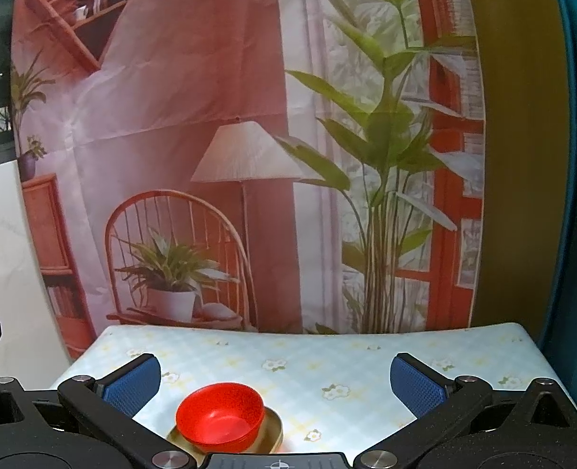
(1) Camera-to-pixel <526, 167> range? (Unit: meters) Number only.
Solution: 0.630
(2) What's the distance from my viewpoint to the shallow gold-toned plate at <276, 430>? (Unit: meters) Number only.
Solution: 0.413
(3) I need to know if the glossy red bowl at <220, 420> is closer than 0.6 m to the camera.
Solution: yes
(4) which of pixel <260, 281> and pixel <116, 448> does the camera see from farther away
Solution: pixel <260, 281>
